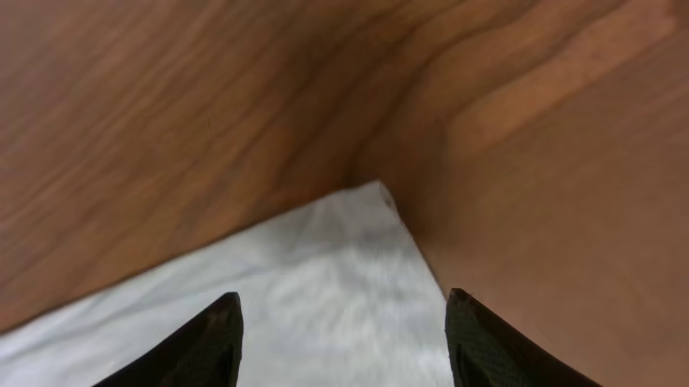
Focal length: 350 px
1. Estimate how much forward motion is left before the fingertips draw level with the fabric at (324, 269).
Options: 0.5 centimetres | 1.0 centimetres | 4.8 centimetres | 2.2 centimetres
4.8 centimetres
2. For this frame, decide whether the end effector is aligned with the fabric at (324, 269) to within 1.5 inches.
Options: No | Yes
Yes
